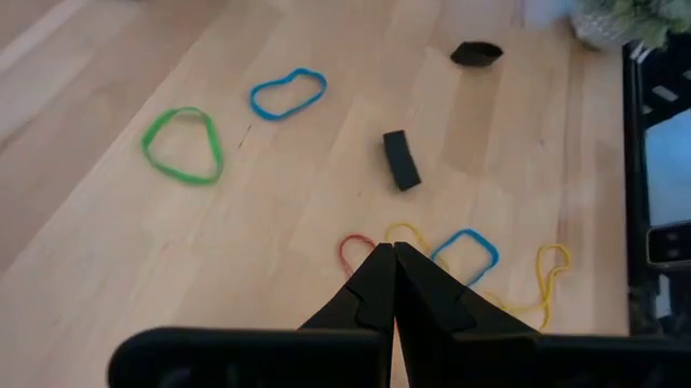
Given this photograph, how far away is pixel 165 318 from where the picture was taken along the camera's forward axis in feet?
0.702

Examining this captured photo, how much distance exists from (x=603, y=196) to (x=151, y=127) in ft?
1.471

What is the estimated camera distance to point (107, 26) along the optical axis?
0.884ft

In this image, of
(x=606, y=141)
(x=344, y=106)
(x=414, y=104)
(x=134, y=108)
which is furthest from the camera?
(x=606, y=141)

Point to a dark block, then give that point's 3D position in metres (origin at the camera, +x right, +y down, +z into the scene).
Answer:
[400, 161], at (0.043, -0.031, 0.292)

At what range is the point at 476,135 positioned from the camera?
356 millimetres

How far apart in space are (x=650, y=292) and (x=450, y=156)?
0.804 feet

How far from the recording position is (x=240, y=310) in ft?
0.751

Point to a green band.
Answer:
[185, 142]

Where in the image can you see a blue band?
[464,250]

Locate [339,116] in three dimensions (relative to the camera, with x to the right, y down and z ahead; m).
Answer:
(-0.008, -0.071, 0.309)

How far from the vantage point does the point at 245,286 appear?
0.235 metres

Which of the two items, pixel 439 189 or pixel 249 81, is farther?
pixel 439 189

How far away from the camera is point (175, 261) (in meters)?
0.227

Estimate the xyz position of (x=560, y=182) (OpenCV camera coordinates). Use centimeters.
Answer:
(22.7, -1.6, 37.1)

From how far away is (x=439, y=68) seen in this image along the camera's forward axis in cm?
37.3

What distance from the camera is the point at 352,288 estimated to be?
0.074 m

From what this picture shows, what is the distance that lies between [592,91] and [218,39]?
0.456m

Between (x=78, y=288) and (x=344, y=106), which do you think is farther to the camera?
(x=344, y=106)

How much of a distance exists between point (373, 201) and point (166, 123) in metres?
0.168
